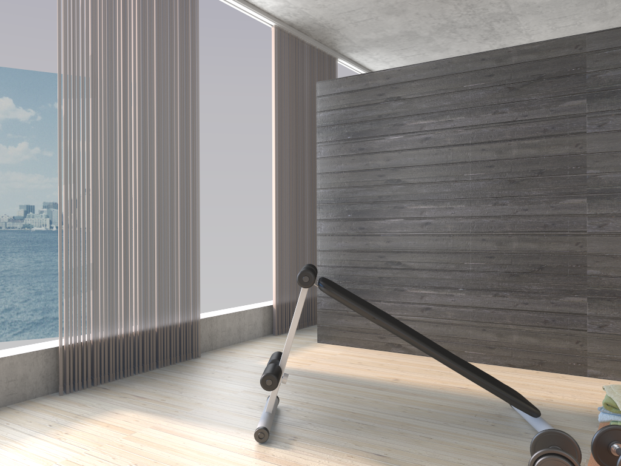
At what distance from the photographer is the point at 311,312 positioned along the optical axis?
17.1 ft

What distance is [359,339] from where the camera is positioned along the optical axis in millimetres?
4213

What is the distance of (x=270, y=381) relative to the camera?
2.34 meters

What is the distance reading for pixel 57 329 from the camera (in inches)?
1180

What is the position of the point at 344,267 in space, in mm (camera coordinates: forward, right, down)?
(4292, 269, 273)

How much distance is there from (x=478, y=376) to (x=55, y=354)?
2.30 m

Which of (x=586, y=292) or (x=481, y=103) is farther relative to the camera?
(x=481, y=103)

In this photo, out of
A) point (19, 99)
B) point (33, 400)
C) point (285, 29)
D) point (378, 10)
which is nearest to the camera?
point (33, 400)

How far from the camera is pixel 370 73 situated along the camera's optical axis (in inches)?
163

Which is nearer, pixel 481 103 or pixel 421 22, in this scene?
pixel 481 103

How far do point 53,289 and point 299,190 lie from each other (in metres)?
28.8

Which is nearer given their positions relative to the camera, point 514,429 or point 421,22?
point 514,429

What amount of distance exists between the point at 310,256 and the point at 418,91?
6.38ft

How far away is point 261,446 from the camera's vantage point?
2.29 metres

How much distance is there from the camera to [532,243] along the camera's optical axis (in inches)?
139

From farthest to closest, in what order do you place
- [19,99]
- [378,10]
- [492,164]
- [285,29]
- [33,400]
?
[19,99]
[285,29]
[378,10]
[492,164]
[33,400]

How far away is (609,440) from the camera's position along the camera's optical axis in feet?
6.63

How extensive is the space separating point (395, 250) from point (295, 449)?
2.08 m

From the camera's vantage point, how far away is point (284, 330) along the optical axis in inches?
190

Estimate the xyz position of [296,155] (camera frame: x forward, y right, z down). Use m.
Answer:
(4.99, -0.13, -0.72)

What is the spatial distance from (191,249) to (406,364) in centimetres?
172

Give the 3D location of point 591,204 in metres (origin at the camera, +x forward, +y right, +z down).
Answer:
(3.34, 1.74, -0.18)

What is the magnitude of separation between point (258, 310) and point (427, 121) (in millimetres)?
2098
